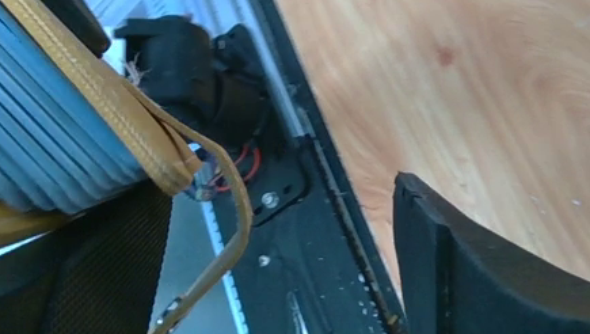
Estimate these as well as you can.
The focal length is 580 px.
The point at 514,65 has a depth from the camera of 403 millimeters.
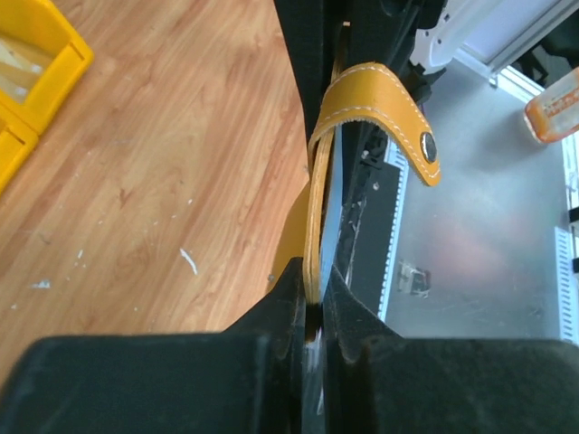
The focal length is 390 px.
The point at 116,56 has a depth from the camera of 502 millimeters.
